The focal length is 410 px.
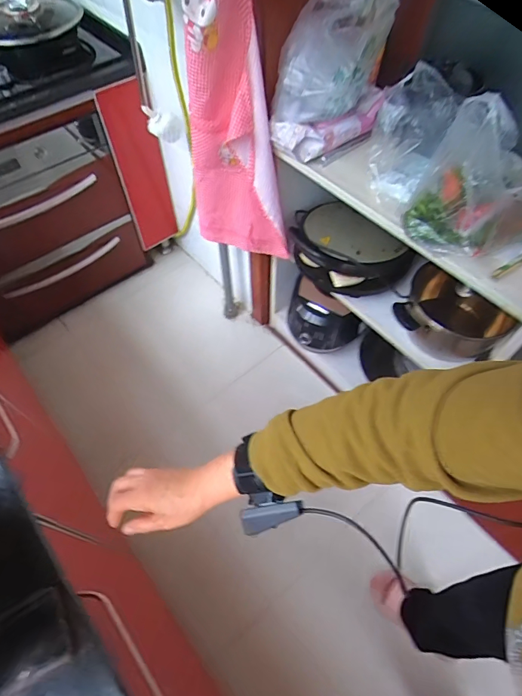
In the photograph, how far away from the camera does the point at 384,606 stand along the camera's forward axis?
3.382ft

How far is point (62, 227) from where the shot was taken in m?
1.481

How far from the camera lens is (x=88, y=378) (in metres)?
1.500

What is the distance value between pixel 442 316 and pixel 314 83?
647 millimetres

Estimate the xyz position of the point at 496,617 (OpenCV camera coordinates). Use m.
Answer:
(0.406, 0.466, 0.712)

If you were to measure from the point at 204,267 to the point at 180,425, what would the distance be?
2.256 feet

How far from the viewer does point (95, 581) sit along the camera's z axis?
1022 mm

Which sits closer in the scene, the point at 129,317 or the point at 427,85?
the point at 427,85

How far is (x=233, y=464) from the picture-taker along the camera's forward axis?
464 millimetres

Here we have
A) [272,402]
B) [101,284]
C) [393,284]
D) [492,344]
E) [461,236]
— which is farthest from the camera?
[101,284]

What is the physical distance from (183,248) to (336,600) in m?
1.354

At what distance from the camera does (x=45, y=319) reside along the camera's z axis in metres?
1.529

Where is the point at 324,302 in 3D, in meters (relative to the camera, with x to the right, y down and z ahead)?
(0.186, -0.134, 1.204)

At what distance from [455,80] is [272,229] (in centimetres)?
47.9

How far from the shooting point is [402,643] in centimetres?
105.1

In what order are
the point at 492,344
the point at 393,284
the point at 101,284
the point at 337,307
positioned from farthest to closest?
the point at 101,284, the point at 337,307, the point at 393,284, the point at 492,344

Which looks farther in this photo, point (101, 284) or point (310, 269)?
point (101, 284)

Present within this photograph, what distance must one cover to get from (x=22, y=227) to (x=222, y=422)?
3.223 ft

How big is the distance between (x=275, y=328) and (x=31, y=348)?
0.883 metres

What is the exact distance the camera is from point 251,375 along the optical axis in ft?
4.669

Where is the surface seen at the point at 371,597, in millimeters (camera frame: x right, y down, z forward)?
(285, 644, 1064)

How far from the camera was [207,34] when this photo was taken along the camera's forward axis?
731mm

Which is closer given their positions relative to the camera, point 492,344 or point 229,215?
point 492,344
